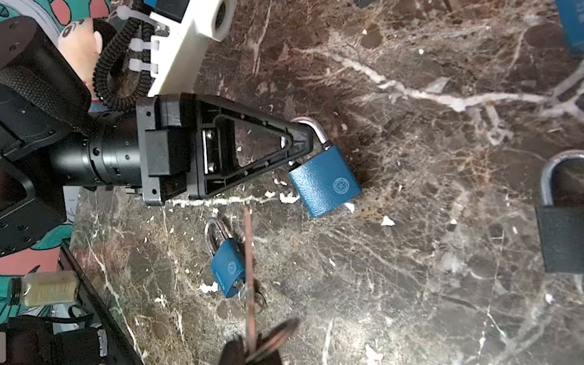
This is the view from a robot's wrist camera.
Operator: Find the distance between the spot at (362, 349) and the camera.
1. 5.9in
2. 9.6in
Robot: 2
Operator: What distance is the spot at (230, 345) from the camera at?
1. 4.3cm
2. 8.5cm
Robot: 2
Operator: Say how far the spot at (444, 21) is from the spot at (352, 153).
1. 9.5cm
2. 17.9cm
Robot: 1
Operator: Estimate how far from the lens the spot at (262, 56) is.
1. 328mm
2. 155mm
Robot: 1
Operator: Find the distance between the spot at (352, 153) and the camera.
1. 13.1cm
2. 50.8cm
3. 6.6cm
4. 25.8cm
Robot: 4
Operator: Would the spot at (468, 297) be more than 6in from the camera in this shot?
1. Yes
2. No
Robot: 1
